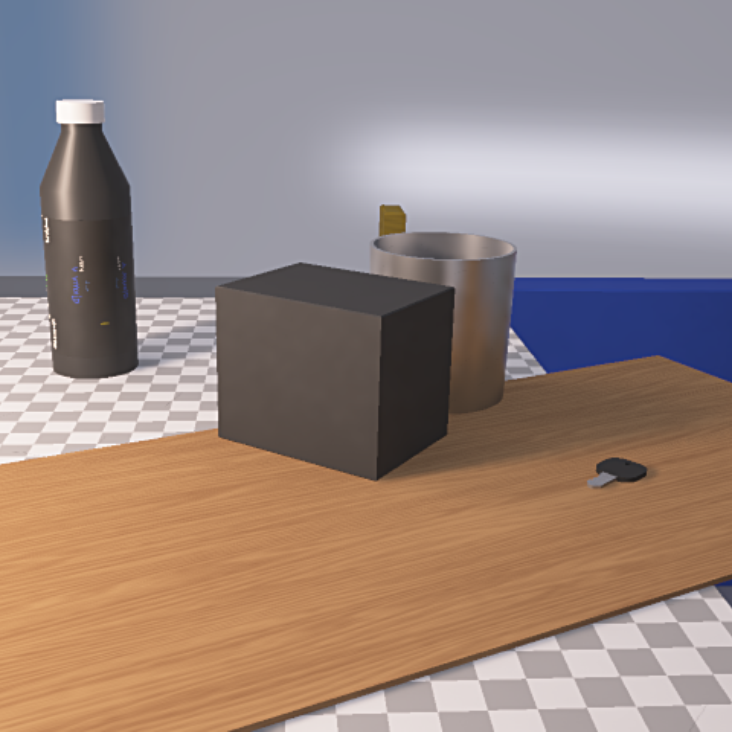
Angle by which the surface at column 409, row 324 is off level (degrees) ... 90°
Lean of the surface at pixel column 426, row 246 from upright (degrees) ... 1°
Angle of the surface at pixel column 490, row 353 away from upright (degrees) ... 2°
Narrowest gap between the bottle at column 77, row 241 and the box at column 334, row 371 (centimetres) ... 13.2 cm
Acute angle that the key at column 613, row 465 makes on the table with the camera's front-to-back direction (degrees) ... 44°
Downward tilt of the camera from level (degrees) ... 18°
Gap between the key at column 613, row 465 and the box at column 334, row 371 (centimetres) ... 8.9 cm
